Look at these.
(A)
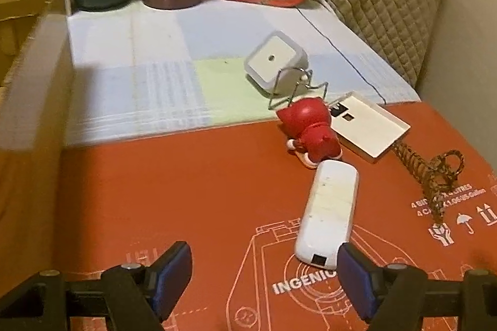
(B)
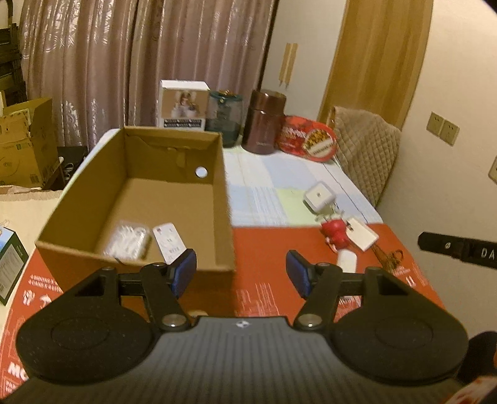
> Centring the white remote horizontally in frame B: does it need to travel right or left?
right
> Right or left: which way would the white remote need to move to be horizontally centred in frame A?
left
